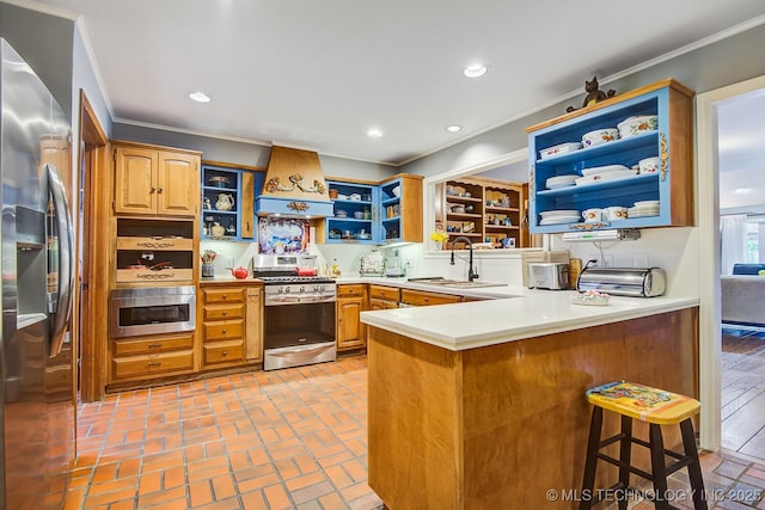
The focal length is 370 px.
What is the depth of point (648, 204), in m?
2.236
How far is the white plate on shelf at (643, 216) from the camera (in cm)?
228.3
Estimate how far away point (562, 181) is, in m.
2.798
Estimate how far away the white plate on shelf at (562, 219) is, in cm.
276.4
